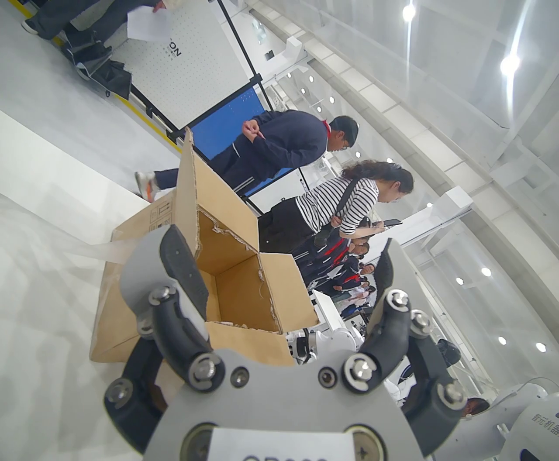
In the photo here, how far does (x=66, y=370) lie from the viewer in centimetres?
23.4

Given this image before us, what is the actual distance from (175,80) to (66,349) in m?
2.436

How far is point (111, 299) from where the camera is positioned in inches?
11.52

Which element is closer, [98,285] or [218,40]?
[98,285]

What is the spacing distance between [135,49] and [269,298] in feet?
7.681

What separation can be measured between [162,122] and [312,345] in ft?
8.743

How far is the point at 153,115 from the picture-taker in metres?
2.123

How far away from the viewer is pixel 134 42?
1565mm

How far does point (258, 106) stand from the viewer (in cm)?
248.1

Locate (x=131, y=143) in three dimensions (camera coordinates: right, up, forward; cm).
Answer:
(-124.6, 71.5, 164.2)

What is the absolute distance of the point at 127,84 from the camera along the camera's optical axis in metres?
1.629

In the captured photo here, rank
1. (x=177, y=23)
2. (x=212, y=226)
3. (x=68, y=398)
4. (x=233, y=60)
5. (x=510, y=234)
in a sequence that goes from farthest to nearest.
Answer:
1. (x=510, y=234)
2. (x=233, y=60)
3. (x=177, y=23)
4. (x=212, y=226)
5. (x=68, y=398)

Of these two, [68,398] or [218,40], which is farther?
[218,40]

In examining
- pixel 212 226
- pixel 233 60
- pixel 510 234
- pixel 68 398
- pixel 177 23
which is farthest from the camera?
pixel 510 234

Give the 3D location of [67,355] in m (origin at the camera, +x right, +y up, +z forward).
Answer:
(-0.277, -0.159, 0.242)

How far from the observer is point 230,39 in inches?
73.61

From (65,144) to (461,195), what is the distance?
190.98 inches

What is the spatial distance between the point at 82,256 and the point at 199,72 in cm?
231.9

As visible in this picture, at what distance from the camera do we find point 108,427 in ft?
0.783

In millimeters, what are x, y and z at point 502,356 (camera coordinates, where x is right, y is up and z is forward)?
(5113, -2950, 4314)

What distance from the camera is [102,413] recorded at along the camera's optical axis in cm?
24.3

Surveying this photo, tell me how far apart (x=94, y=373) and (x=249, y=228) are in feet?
1.395

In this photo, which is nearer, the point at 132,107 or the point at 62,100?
the point at 62,100
